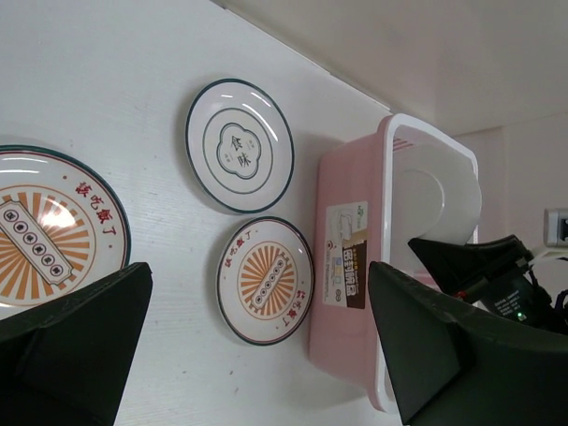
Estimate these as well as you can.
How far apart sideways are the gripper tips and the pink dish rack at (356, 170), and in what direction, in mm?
Maybe 131 millimetres right.

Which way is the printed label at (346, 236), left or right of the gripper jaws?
Hmm, right.

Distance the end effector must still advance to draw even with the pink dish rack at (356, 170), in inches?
Roughly 12.5 inches.

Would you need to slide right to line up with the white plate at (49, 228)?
no

